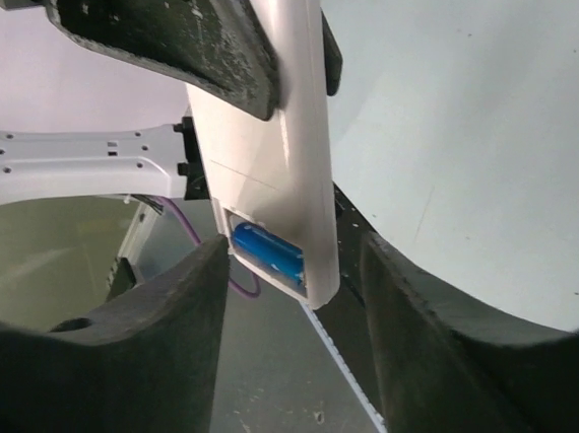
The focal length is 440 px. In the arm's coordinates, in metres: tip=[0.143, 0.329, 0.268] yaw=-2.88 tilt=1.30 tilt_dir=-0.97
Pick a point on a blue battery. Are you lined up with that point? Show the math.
Blue battery: at (269, 249)
Going straight down, the gripper lands at: (294, 241)
Gap right in the image ~ 0.000 m
Gap up in the image ~ -0.004 m
Image right, in the arm's axes = (cos(yaw), sin(yaw)) = (cos(-2.88), sin(-2.88)) = (-0.966, -0.259)
Image up, in the arm's axes = (-sin(yaw), cos(yaw)) = (0.259, -0.966)
Move = gap right * image right + gap up * image up = 0.000 * (-0.966, -0.259) + (-0.004) * (0.259, -0.966) = (-0.001, 0.004) m
Goal = tip + move = (0.143, 0.329) + (-0.001, 0.004) = (0.142, 0.333) m
Length of the move = sqrt((-0.001)**2 + 0.004**2) = 0.004 m
Lined up (within 0.02 m)? 0.004 < 0.02, so yes
